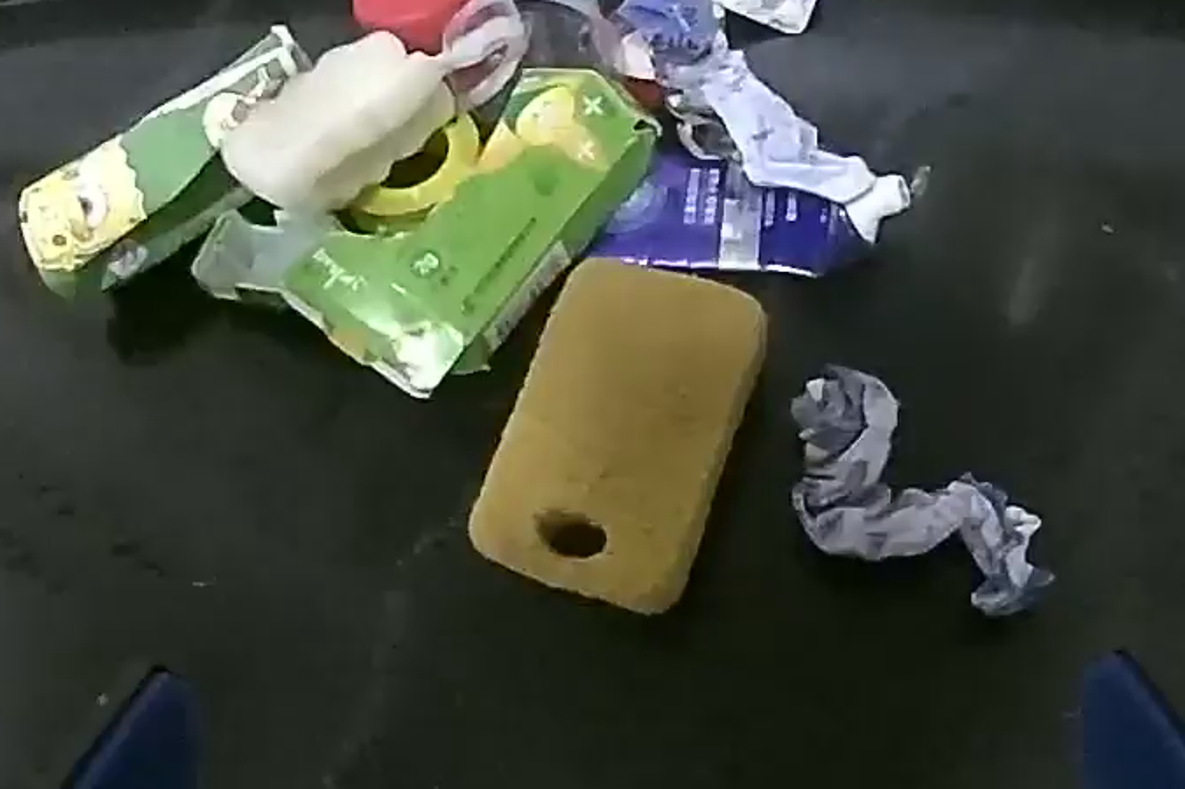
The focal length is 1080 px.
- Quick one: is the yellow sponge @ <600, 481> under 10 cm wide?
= Yes
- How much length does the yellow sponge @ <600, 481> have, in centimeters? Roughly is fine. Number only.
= 10
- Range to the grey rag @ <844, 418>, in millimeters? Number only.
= 310
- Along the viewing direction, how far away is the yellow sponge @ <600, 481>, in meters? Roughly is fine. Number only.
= 0.31
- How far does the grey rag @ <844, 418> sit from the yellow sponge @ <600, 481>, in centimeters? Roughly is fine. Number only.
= 7
